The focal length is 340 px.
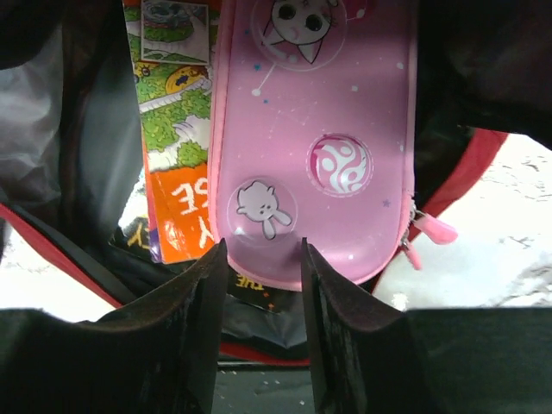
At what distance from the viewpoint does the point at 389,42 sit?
0.533 feet

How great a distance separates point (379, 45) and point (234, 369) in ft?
0.808

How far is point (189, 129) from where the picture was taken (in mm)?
196

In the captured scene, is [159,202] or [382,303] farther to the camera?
[159,202]

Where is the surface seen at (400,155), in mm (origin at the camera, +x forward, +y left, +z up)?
(157, -57, 25)

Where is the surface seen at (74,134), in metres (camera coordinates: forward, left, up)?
(0.252, 0.153, 0.056)

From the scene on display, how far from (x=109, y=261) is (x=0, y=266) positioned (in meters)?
0.105

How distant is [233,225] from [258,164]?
3.0 centimetres

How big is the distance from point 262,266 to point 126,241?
133 millimetres

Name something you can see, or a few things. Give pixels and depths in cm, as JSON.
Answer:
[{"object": "pink pencil case", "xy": [319, 129], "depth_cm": 15.7}]

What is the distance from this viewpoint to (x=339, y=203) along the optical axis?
15.4 centimetres

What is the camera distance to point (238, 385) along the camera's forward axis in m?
0.264

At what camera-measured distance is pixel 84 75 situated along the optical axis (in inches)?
9.75

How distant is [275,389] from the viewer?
0.864 feet

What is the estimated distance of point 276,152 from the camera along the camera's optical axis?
6.15 inches

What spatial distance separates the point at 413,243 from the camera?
0.266 meters

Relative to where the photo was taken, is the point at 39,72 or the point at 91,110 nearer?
the point at 39,72

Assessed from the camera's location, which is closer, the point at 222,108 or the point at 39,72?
the point at 222,108
